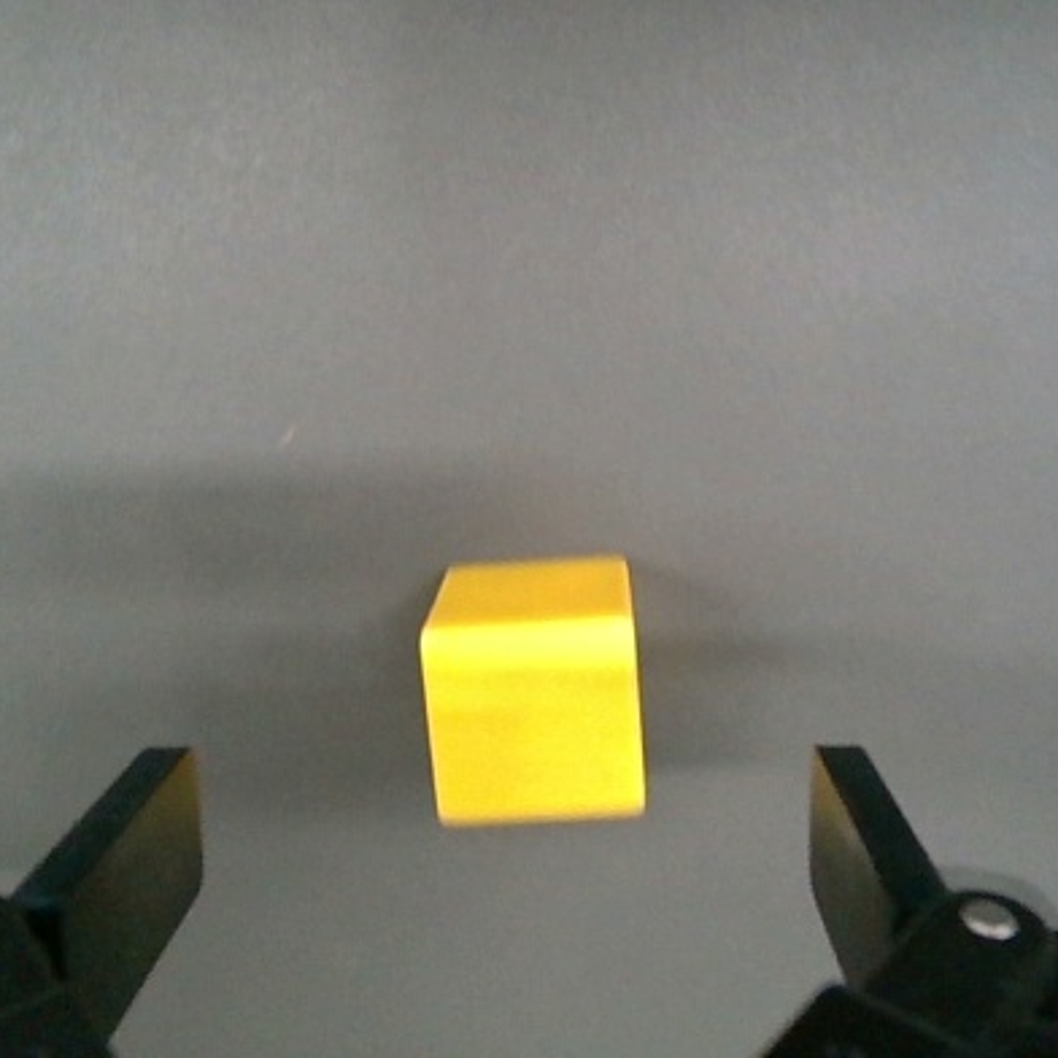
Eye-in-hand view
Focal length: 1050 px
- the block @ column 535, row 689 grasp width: 0.050 m
